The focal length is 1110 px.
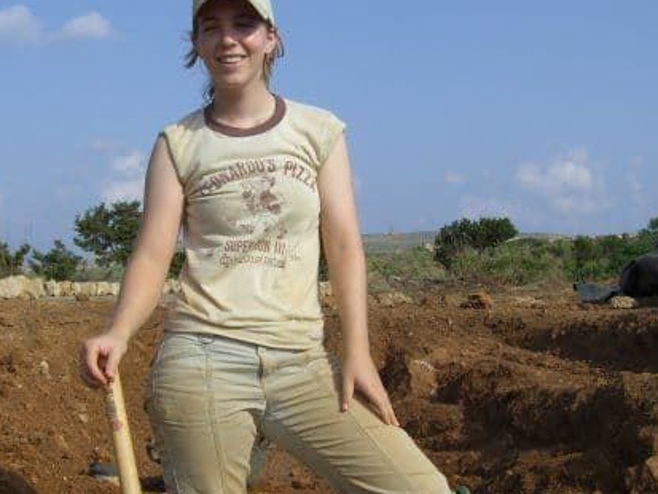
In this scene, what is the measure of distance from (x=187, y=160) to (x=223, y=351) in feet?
1.70

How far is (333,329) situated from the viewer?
26.0 feet

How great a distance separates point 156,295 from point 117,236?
1315cm

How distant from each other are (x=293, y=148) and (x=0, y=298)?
7.92 metres

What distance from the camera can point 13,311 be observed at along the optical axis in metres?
8.48

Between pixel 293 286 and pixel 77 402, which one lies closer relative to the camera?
pixel 293 286

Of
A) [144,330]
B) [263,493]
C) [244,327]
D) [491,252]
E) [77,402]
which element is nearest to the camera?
[244,327]

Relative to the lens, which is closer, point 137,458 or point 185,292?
point 185,292

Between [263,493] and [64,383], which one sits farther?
[64,383]

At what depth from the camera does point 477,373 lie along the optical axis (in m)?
6.42

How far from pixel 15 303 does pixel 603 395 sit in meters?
6.05

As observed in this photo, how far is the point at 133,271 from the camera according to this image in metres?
2.96

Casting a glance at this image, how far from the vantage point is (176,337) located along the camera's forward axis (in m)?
2.98

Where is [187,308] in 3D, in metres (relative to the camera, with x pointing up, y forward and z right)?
(-0.16, 2.97, -0.38)

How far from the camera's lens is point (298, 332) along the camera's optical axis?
302cm

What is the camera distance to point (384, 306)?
9352 mm

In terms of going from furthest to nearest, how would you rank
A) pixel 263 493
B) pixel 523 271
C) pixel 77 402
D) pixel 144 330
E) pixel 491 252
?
pixel 491 252 > pixel 523 271 > pixel 144 330 > pixel 77 402 > pixel 263 493

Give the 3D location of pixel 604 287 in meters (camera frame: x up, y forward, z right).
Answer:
(-0.39, 10.70, 2.66)

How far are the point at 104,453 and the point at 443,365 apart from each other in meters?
2.13

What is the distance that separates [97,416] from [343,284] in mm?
3889

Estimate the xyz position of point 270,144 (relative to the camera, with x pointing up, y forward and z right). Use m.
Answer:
(0.28, 3.00, -0.16)

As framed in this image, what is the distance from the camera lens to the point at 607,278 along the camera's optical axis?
14.5 m

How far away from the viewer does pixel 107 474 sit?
515 cm
